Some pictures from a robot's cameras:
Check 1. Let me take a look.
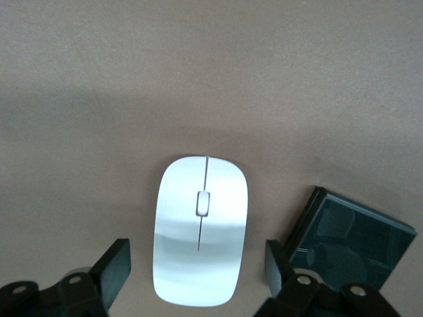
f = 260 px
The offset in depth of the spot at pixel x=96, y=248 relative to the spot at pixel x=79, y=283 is 7.6 centimetres.
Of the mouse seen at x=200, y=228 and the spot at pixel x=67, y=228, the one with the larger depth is the spot at pixel x=67, y=228.
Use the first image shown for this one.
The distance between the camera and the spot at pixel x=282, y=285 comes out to 11.5 centimetres.
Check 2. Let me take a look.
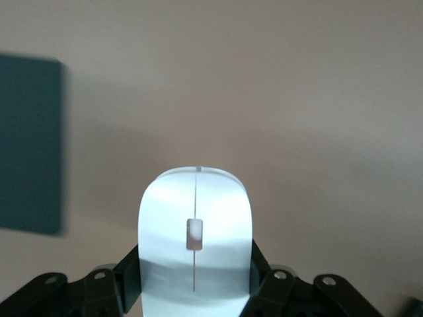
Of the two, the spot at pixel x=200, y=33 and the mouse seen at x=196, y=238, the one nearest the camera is the mouse seen at x=196, y=238.
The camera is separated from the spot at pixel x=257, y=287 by 12.1 centimetres.
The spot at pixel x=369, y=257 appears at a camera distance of 30.3 centimetres.
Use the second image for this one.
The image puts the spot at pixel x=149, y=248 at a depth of 12.5 centimetres.
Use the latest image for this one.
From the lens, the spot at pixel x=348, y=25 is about 25.5 centimetres away.
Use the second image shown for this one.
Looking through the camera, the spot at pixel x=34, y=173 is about 29.9 centimetres away.
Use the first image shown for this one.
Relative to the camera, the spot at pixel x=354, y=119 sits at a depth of 16.4 centimetres.
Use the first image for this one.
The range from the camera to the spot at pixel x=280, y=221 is 17.9 centimetres.
